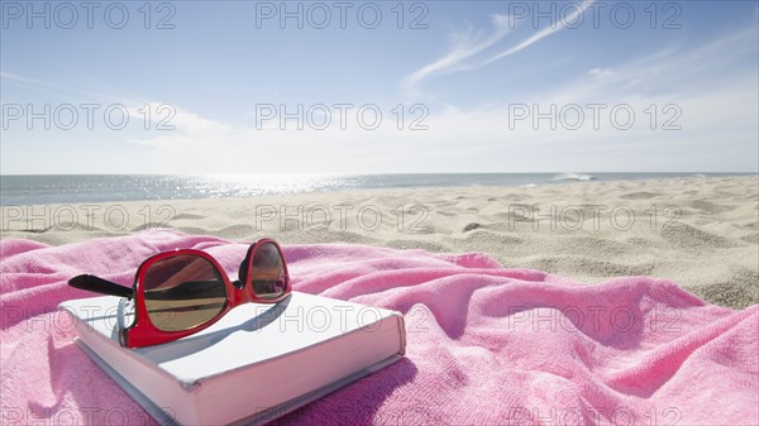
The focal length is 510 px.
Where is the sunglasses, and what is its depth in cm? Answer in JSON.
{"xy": [190, 292], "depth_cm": 33.2}
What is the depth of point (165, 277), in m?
0.32
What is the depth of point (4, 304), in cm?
42.5
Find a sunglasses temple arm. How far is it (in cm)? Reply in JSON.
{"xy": [100, 286], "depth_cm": 34.0}
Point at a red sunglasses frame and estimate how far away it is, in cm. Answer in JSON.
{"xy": [160, 336], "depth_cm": 29.5}
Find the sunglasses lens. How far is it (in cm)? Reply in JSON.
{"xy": [184, 292], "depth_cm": 33.0}
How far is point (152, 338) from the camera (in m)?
0.29
